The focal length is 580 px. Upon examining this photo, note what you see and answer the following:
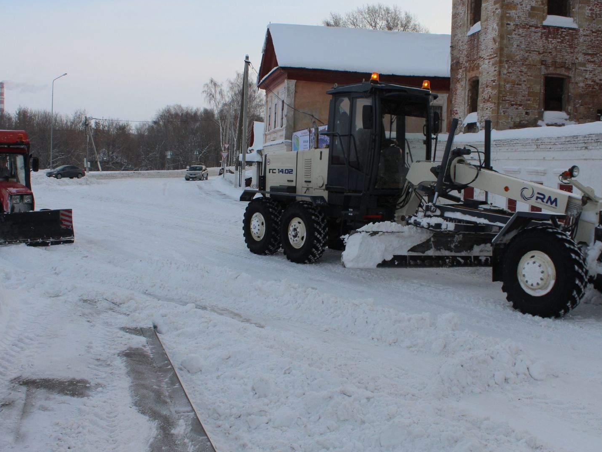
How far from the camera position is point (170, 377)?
4.84m

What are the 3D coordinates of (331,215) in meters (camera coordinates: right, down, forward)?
(0.52, -0.18, 9.92)

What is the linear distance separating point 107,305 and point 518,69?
1550cm

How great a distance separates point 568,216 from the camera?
6.87m

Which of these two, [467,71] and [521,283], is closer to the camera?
[521,283]

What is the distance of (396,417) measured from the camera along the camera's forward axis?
155 inches

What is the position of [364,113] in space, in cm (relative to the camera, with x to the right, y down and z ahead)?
(96, -171, 880)

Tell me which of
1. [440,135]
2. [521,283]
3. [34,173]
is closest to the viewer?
[521,283]

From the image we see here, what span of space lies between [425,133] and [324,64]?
1836 cm

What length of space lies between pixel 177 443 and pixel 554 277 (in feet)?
15.3

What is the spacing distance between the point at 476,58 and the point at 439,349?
53.4 feet

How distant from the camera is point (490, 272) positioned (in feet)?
32.3

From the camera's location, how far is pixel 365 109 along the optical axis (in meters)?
8.90

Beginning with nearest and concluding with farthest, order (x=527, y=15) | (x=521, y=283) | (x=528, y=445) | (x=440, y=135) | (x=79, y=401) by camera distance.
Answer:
(x=528, y=445)
(x=79, y=401)
(x=521, y=283)
(x=440, y=135)
(x=527, y=15)

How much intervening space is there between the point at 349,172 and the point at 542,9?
1259cm

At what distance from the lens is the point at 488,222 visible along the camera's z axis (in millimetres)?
7662

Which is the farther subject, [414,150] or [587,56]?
[587,56]

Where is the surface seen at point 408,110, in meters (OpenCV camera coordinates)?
(1.70, -1.83, 9.19)

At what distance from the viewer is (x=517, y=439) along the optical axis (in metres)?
3.70

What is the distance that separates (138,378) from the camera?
189 inches

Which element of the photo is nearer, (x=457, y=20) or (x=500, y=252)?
(x=500, y=252)

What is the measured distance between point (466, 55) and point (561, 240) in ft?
50.7

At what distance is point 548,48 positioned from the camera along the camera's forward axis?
721 inches
